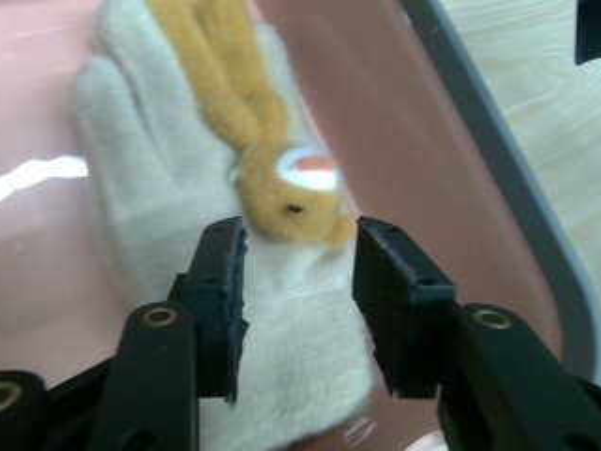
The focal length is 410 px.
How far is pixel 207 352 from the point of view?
7.1 centimetres

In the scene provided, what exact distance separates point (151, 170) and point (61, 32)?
0.100 meters

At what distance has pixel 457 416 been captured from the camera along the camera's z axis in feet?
0.214

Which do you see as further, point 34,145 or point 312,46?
point 312,46

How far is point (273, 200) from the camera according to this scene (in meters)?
0.139

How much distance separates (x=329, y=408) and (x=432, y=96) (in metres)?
0.123

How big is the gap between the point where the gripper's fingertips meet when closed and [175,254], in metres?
0.045

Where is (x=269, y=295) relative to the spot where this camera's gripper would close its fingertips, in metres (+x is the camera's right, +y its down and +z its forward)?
(-0.011, 0.017, 0.030)

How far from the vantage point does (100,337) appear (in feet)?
0.526

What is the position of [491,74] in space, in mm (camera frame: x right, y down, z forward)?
(132, -106, 296)

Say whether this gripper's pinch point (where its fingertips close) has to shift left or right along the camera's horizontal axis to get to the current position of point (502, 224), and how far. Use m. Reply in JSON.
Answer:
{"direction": "right", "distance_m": 0.075}

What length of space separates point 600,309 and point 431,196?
0.069m

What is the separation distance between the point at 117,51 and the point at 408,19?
4.55 inches

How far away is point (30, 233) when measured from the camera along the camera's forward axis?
0.158 m

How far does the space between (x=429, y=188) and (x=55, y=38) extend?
7.14 inches

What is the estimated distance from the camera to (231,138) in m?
0.157

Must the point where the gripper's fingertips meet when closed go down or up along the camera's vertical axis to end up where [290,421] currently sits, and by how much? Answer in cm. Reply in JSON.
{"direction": "down", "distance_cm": 6.0}

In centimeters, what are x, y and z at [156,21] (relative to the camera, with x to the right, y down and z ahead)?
(-6.1, -8.7, 16.8)

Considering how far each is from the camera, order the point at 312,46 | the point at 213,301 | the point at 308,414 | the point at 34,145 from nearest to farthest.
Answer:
the point at 213,301 < the point at 308,414 < the point at 34,145 < the point at 312,46

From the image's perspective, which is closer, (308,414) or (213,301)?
(213,301)

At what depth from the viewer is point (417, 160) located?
178mm

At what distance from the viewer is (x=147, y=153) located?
141 millimetres

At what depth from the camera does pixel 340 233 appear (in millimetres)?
158

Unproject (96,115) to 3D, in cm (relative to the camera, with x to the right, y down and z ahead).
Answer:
(-7.6, -4.1, 14.6)

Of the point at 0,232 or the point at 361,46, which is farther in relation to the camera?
the point at 361,46

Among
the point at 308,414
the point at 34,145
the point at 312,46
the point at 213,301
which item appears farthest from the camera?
the point at 312,46

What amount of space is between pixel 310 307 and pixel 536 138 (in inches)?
9.28
